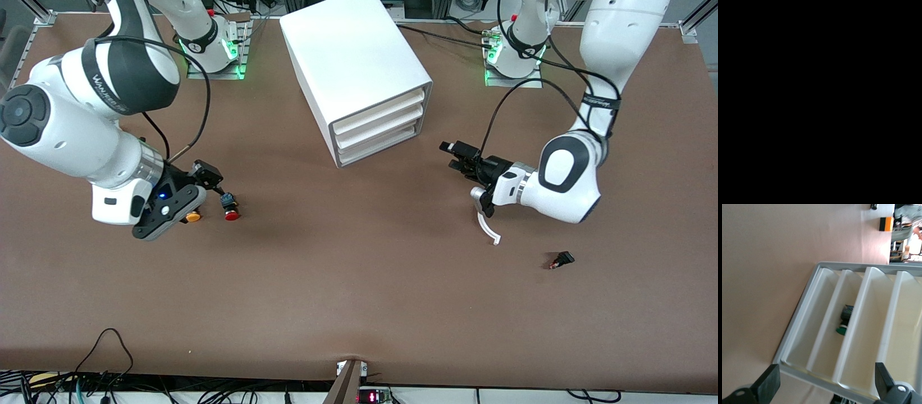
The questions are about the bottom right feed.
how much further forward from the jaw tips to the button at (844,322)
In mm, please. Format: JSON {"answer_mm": 258}
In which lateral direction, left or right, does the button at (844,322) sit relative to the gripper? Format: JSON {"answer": "right"}
